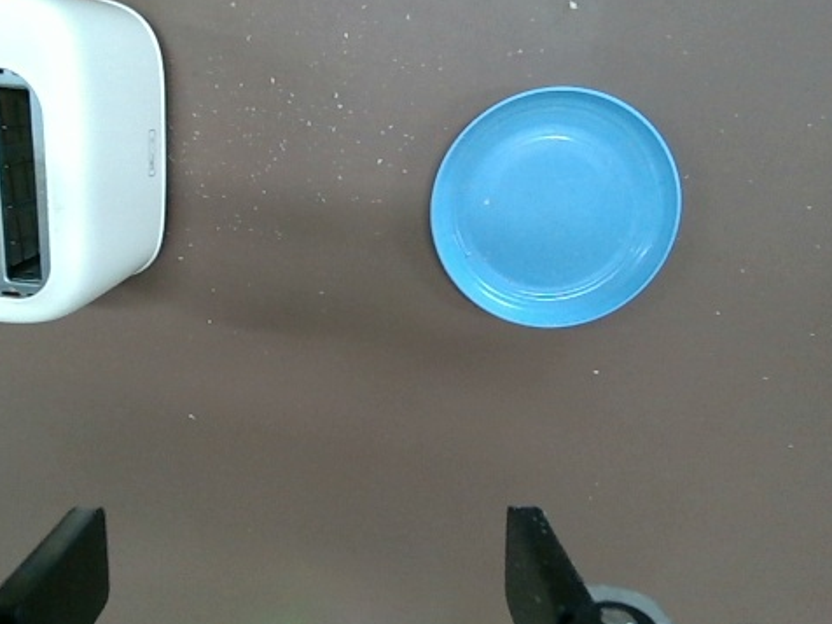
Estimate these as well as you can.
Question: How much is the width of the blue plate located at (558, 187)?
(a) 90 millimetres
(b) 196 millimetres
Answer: b

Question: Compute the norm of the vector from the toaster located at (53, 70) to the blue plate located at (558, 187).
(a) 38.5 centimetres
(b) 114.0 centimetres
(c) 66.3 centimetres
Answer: a

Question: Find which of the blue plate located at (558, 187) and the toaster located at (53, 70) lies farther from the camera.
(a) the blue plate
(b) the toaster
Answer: a

